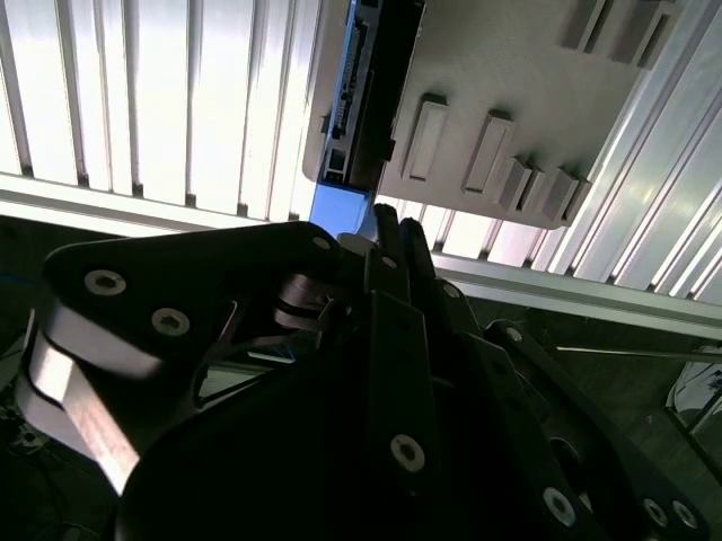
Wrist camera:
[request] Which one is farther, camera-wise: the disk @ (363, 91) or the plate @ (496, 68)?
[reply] The plate.
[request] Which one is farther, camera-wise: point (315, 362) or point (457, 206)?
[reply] Point (457, 206).
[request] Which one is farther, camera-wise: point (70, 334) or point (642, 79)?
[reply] Point (642, 79).
